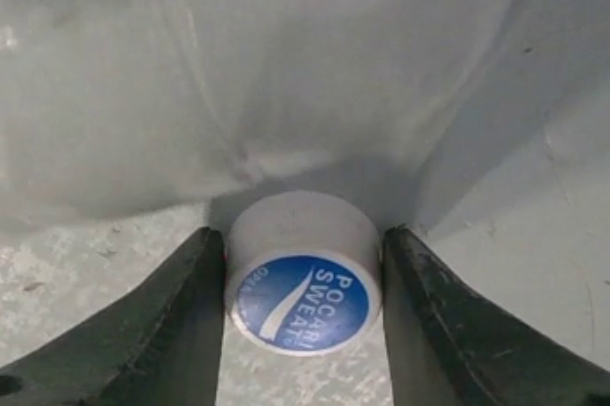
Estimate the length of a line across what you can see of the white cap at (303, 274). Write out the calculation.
Actual span ≈ 3.1 cm
Opposite edges: (303, 192), (303, 355)
Apparent span = 355 - 192 = 163 px
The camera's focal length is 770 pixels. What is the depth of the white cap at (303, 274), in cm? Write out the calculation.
Depth = focal length * actual span / apparent span = 770 * 3.1 / 163 = 14.6 cm
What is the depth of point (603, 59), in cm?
12.8
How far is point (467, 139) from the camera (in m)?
0.14
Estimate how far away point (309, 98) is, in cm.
13.2
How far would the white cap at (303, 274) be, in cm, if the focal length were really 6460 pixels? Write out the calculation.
Depth = focal length * actual span / apparent span = 6460 * 3.1 / 163 = 122.9 cm
